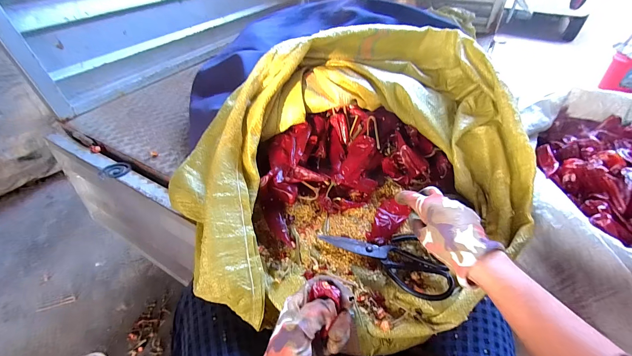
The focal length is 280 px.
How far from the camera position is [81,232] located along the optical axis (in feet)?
4.457

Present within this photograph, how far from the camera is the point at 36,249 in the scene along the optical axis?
4.508 feet

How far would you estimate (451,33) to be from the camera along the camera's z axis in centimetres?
51.5

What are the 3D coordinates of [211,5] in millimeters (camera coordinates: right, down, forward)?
(-402, -663, 1060)

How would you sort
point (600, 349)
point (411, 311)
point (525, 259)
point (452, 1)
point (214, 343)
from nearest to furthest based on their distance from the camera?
point (600, 349) → point (411, 311) → point (214, 343) → point (525, 259) → point (452, 1)

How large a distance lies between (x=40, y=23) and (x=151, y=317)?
924mm

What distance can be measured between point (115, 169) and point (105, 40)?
47.0 cm

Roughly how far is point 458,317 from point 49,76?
1088mm

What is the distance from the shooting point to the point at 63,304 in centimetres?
106.6

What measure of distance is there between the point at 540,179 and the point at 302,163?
0.434m

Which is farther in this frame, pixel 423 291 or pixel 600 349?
pixel 423 291

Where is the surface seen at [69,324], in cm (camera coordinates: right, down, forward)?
(-90.7, 54.0, 101.6)

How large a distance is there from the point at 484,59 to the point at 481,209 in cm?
25.8

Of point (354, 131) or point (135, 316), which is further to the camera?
point (135, 316)

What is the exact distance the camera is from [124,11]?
0.839 m

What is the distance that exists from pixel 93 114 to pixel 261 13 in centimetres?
86.3

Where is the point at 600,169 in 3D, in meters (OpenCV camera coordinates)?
(0.511, -0.015, 0.495)

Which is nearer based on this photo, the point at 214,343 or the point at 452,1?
the point at 214,343

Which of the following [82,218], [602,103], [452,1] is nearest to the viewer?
[602,103]

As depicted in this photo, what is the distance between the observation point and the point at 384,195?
501 millimetres

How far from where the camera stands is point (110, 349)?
926 mm

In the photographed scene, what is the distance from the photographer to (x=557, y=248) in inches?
17.11

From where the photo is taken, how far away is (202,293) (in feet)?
1.240
